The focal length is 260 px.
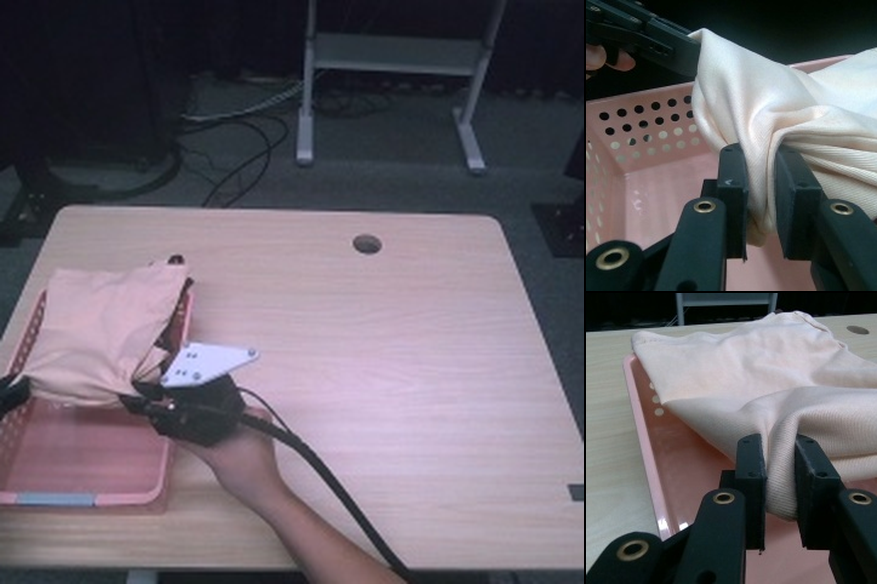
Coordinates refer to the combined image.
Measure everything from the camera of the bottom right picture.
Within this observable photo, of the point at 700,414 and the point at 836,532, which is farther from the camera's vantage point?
the point at 700,414

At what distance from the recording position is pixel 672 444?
27.3 centimetres

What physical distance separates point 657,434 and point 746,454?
208 mm

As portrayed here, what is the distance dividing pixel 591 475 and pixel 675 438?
0.269 feet

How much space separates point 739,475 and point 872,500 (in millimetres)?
37

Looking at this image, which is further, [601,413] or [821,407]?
[601,413]

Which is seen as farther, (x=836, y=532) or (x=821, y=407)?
(x=821, y=407)

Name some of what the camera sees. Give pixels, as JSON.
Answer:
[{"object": "cloth", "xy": [786, 384]}]

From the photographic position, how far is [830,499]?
2.81 inches

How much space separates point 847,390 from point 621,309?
2.416 meters

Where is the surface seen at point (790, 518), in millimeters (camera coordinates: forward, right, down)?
(87, 20, 27)

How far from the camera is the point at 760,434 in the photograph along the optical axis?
10.5 centimetres

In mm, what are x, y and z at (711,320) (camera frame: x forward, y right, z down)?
(2435, -179, -1087)

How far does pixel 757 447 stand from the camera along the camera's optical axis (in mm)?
93

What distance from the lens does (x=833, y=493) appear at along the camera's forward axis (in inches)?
2.78

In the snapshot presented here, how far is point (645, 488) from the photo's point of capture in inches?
9.41

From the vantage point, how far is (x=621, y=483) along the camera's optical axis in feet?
0.792

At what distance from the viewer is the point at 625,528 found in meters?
0.211
